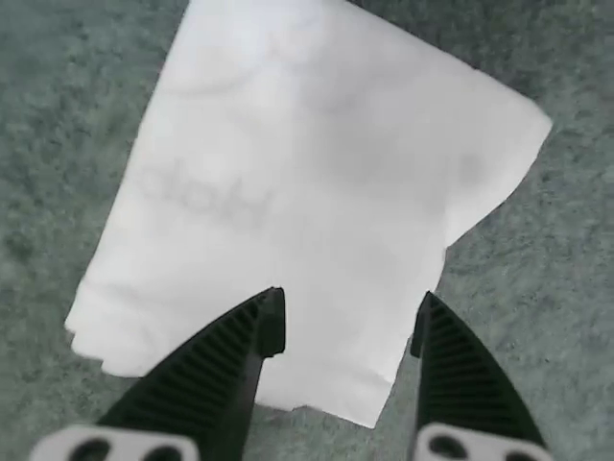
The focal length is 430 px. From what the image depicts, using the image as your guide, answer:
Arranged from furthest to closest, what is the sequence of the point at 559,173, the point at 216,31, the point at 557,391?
the point at 557,391 > the point at 559,173 > the point at 216,31

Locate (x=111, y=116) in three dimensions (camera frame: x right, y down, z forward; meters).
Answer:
(-0.083, -0.046, 0.175)

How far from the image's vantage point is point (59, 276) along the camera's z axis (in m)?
0.19

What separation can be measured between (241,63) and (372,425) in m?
0.18

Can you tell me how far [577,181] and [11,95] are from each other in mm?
242

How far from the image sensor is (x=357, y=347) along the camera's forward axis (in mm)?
211

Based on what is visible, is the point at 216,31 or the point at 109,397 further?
the point at 109,397

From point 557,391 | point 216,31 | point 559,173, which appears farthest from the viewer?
point 557,391

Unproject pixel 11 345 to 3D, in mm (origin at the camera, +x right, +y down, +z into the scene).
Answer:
(-139, 52, 196)

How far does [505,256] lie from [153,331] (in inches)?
6.59

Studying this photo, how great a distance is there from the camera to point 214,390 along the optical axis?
0.09 m

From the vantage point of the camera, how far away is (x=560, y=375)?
0.22 metres

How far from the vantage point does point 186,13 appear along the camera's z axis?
0.552 feet

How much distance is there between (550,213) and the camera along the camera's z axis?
0.20 meters

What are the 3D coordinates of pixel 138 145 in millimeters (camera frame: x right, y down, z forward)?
(-73, -35, 179)

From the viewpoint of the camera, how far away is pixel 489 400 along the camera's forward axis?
0.09 meters

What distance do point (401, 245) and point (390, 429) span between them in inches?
3.95

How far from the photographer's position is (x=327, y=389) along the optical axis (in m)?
0.21

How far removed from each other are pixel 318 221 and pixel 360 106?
0.05 meters

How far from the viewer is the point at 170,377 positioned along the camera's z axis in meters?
0.09

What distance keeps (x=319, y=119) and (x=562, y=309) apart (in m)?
0.15

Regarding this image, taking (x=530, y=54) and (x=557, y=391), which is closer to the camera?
(x=530, y=54)
